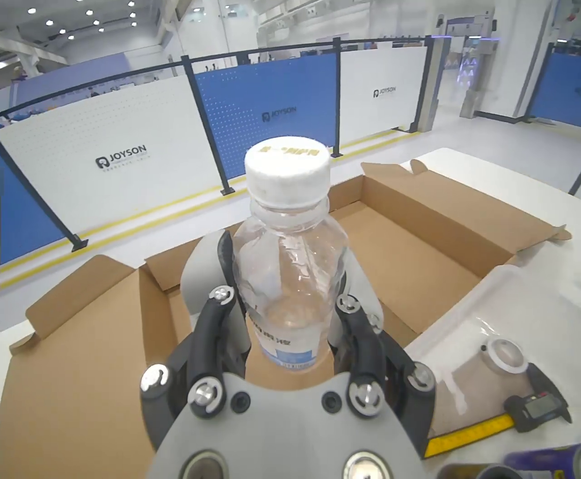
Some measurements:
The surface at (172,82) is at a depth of 5.4 feet.
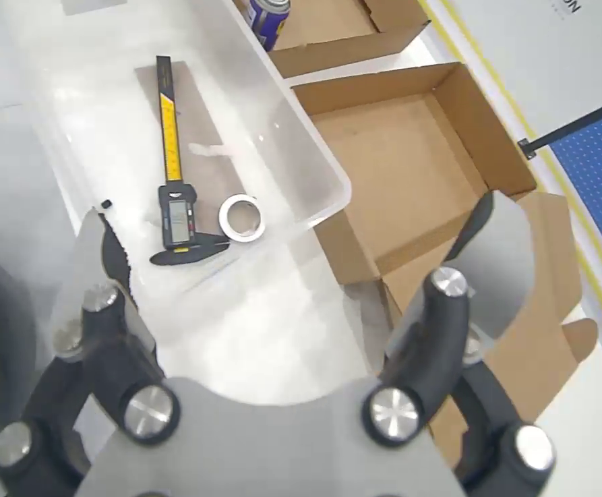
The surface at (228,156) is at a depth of 1.1 feet.
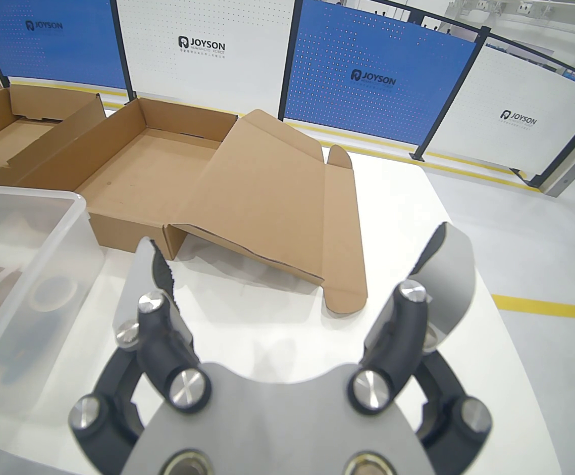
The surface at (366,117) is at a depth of 7.3 feet.
